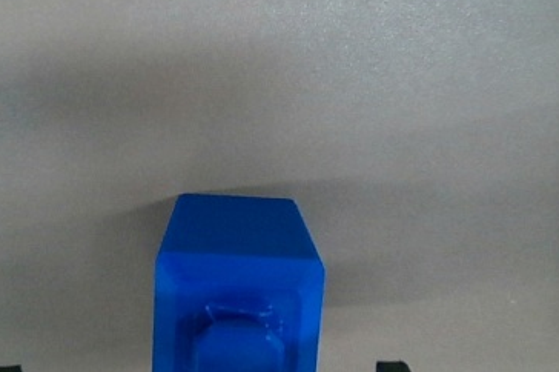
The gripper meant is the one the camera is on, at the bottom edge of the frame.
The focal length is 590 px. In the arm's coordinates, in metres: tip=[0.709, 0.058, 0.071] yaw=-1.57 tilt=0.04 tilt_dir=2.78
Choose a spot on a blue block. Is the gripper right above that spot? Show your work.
Blue block: pixel (238, 266)
Spot straight below the gripper: (206, 359)
Error right in the image ≈ 0.009 m
Error up in the image ≈ 0.024 m
Image right, in the arm's axes = (cos(yaw), sin(yaw)) = (cos(-1.57), sin(-1.57)) = (0.001, -1.000)
Image up, in the arm's axes = (-sin(yaw), cos(yaw)) = (1.000, 0.001)
Move = error right * image right + error up * image up = 0.009 * (0.001, -1.000) + 0.024 * (1.000, 0.001) = (0.024, -0.009) m
Target = tip + move = (0.709, 0.058) + (0.024, -0.009) = (0.733, 0.049) m
Distance to move = sqrt(0.024^2 + (-0.009)^2) = 0.026 m
Lined up (within 0.02 m)? 0.026 >= 0.02, so no
